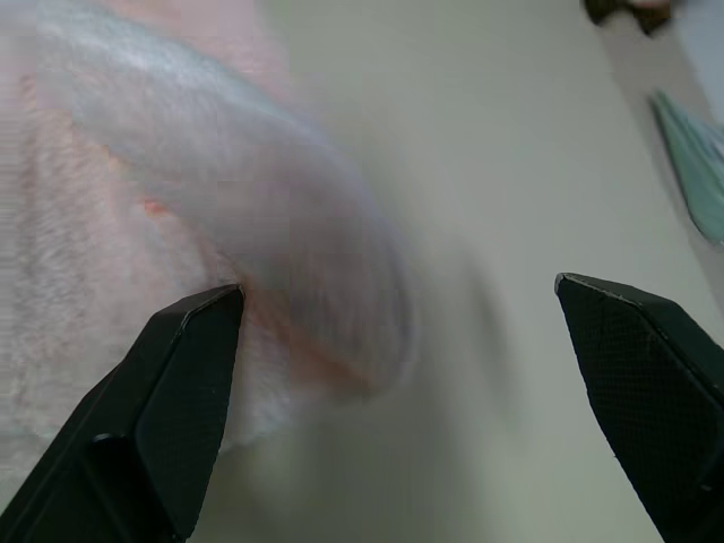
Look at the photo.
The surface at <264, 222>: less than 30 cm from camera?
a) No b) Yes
b

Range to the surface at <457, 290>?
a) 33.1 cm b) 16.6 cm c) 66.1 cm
b

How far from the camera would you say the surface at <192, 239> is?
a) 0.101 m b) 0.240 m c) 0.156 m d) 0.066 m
a

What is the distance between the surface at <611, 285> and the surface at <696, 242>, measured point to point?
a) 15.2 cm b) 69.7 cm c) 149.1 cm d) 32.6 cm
d

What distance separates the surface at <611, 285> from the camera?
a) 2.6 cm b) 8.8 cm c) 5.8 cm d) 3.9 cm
b

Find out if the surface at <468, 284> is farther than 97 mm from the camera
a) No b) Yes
b

